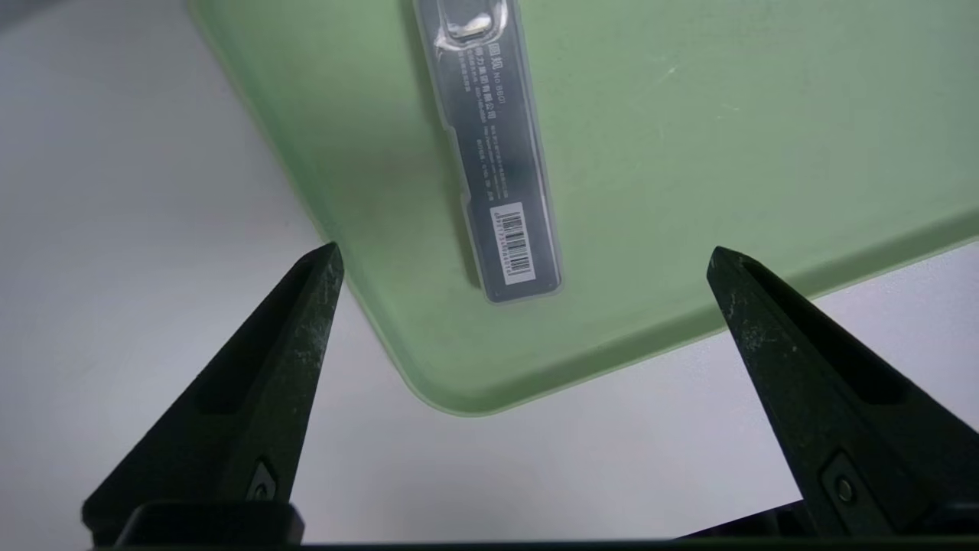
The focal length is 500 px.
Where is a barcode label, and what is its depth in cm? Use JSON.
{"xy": [508, 215], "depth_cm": 19.9}
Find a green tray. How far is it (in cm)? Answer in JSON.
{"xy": [759, 123], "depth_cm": 20.0}
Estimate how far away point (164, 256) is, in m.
0.22
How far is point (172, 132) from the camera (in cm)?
20.0
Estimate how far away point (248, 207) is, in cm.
21.2
